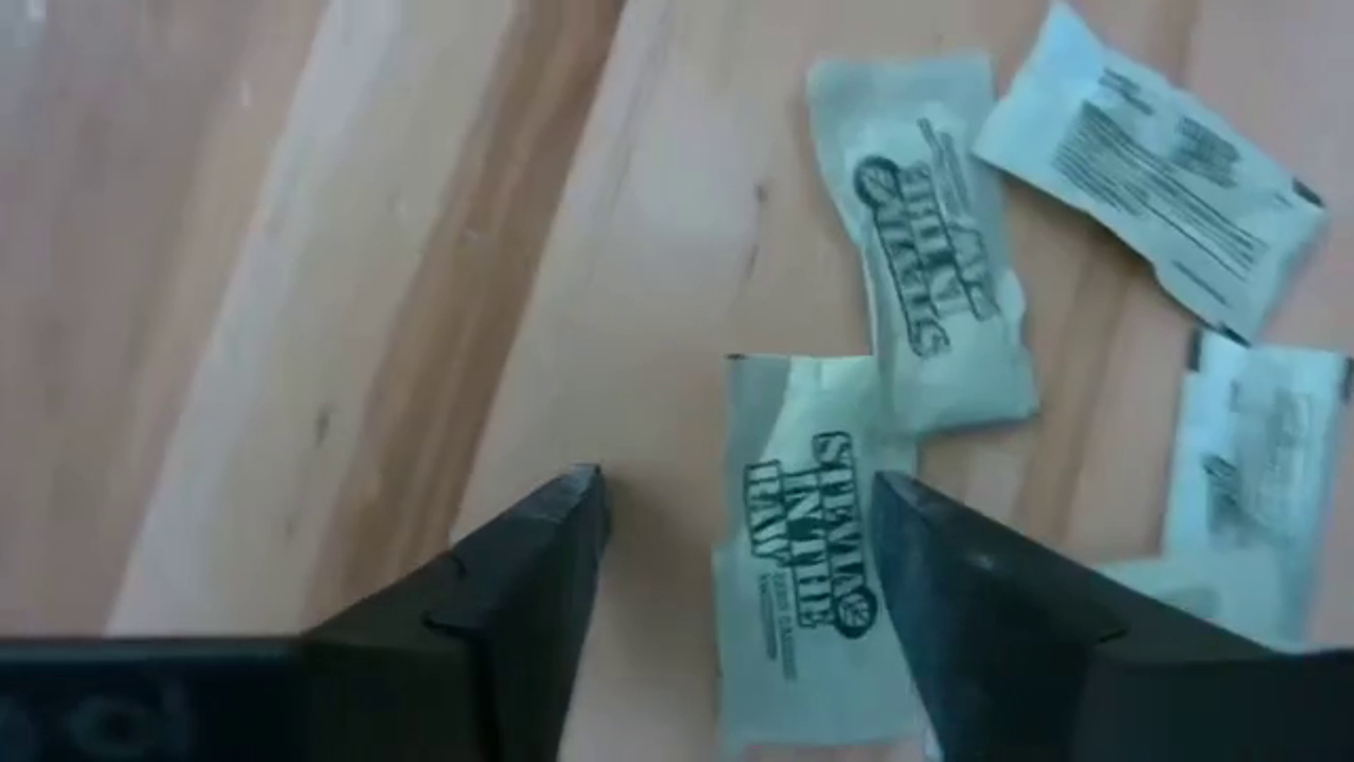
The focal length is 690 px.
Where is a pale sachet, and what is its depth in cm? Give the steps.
Location: (895, 113)
Opposite edges: (896, 64), (949, 429)
Size in pixels = √((949 − 896)² + (429 − 64)²) = 369 px
Real size ≈ 5.9 cm
Depth = focal length × real size / size in pixels = 690 × 5.9 / 369 = 11.0 cm
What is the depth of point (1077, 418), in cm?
11.4
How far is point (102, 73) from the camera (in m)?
0.096
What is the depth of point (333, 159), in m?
0.100
